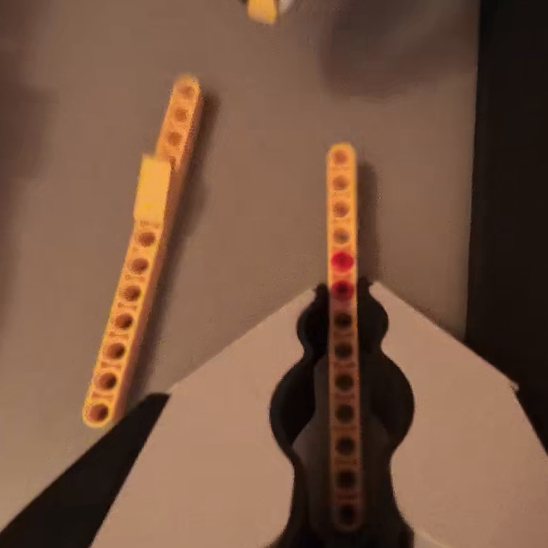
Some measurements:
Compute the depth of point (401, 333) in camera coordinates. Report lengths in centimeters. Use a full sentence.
From the viewpoint of this photo, point (401, 333) is 10.7 centimetres away.
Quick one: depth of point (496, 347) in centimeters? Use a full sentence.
The estimated depth of point (496, 347) from the camera is 13.4 centimetres.
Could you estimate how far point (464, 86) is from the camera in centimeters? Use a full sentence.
From the look of it, point (464, 86) is 18.2 centimetres from the camera.
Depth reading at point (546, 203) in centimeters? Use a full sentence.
The camera sees point (546, 203) at a depth of 14.2 centimetres.
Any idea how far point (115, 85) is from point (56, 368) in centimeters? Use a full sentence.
Point (115, 85) and point (56, 368) are 9.1 centimetres apart.
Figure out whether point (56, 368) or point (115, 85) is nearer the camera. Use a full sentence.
For point (115, 85) versus point (56, 368), closer to the camera is point (56, 368).
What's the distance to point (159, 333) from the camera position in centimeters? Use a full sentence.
The depth of point (159, 333) is 15.6 centimetres.
